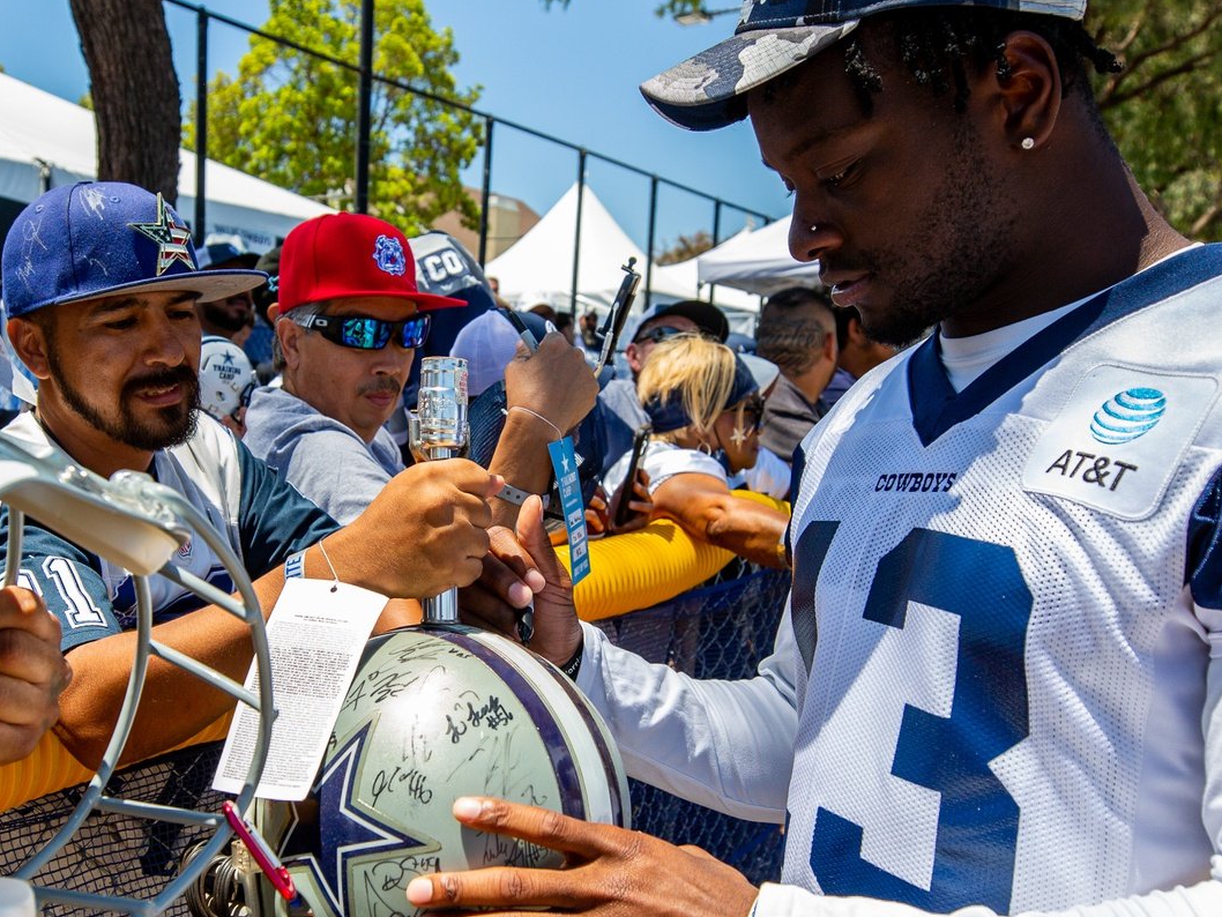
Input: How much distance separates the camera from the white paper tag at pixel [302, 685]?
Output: Approximately 818 mm.
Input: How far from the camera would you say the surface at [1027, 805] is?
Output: Around 760 mm.
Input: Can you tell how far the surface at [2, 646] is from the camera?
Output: Somewhere near 722 mm.
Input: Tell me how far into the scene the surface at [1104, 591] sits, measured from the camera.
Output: It's 726 mm away.
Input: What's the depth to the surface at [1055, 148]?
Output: That's 829 mm.
